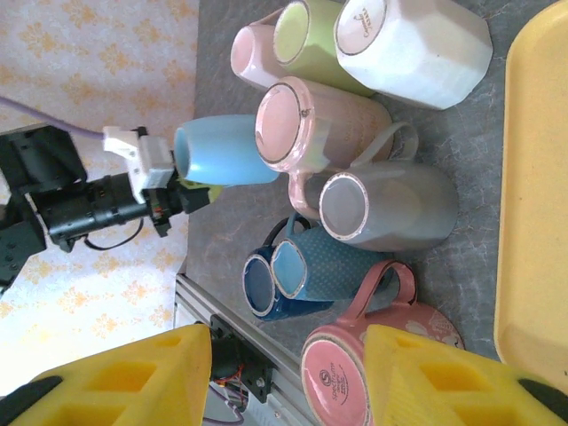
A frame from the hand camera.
On which side should I place a label so it sits over the yellow tray at (531, 310), left or right?
right
To push the yellow tray at (531, 310) off the nearer of the photo's left and right edges, which side of it do I poke, right or left?
left
